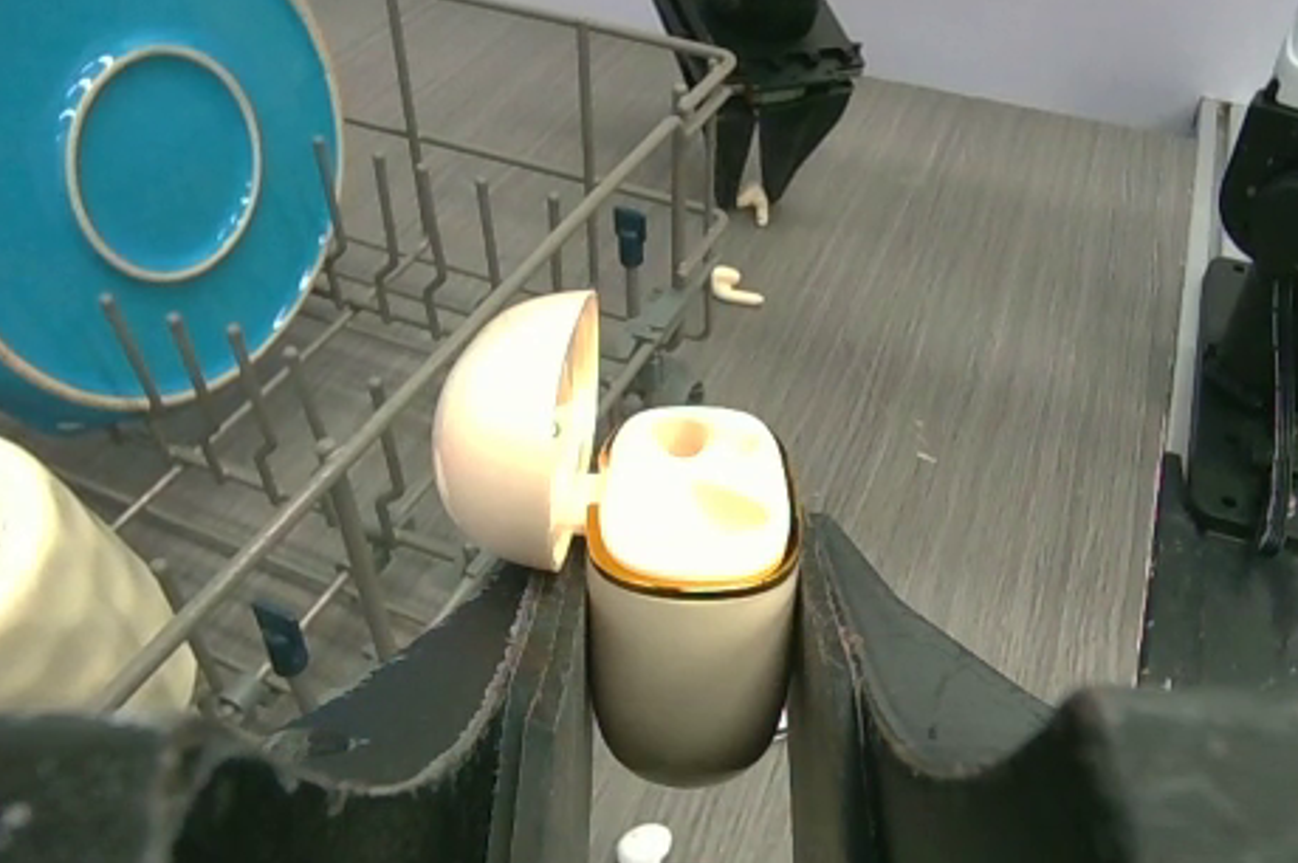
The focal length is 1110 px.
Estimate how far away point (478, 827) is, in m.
0.065
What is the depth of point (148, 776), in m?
0.034
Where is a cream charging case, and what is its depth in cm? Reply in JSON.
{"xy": [687, 517], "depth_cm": 11.5}
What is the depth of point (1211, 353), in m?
0.511
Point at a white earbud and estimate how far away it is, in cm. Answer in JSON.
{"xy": [641, 853], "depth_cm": 33.1}
